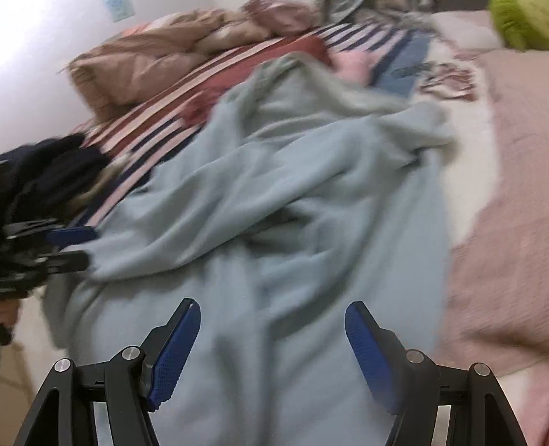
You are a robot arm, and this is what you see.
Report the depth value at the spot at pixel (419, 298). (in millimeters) Its depth is about 127 mm.
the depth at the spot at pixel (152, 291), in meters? Close to 0.183 m.
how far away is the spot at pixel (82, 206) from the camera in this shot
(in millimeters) I'd say 320 mm.
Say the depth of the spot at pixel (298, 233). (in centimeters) Close to 17.2 cm.
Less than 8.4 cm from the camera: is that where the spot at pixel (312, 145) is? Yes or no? No.
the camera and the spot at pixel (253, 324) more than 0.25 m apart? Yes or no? No.
